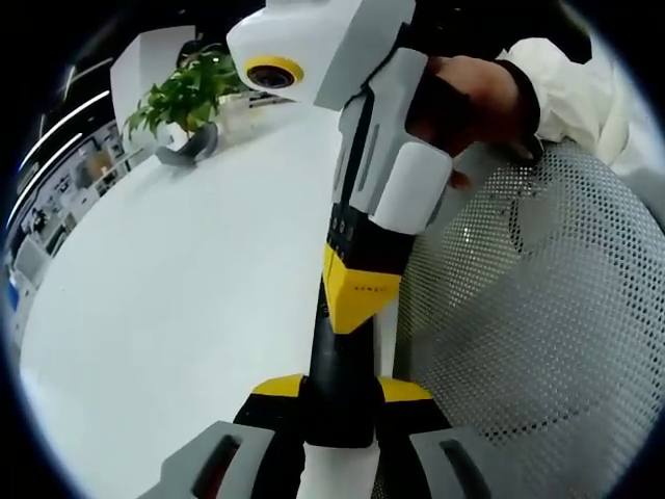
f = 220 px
the surface at (206, 251) → the surface at (234, 228) length:
4 centimetres
the surface at (319, 94) camera distance:
9 centimetres
closer one (the surface at (329, 359), the surface at (186, 346)):
the surface at (329, 359)
front-most of the surface at (405, 309), the surface at (234, 228):
the surface at (405, 309)
the surface at (377, 156) camera distance:
7 centimetres
distance the surface at (405, 309) to the surface at (329, 359):
8 centimetres
